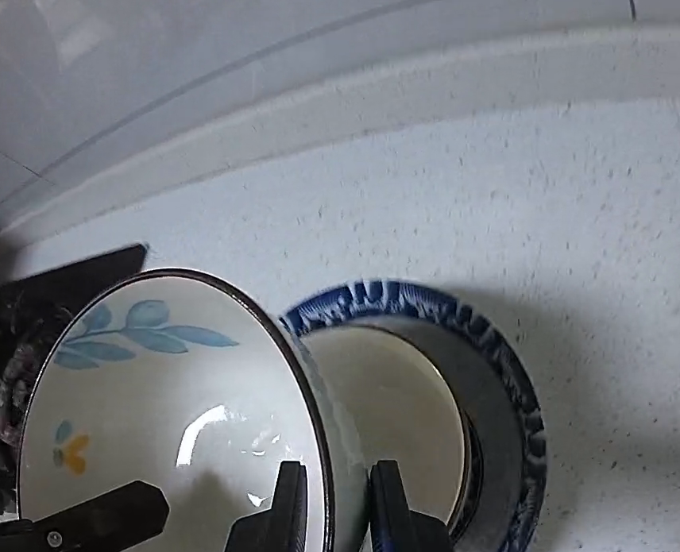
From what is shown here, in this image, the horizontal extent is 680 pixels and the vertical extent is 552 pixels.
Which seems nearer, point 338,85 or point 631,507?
point 631,507

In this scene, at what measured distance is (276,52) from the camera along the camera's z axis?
0.276m

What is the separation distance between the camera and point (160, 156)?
381mm

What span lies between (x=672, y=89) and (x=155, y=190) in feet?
1.349

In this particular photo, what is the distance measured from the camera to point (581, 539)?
166 mm

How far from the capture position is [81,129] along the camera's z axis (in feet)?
1.193

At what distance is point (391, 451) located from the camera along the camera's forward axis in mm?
164

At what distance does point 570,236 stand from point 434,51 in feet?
0.408

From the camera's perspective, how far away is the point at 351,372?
18.4cm

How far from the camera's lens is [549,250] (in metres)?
0.231

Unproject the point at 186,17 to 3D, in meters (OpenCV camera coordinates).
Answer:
(-0.090, -0.162, 0.259)

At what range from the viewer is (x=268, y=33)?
0.868 feet

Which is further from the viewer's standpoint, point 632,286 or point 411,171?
point 411,171

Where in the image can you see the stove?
(8, 334)

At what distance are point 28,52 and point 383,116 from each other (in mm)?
267

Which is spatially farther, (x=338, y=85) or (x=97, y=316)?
(x=338, y=85)

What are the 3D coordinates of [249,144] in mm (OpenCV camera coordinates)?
(-65, -98, 348)

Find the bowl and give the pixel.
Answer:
(167, 422)

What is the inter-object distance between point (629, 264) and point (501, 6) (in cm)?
14.4
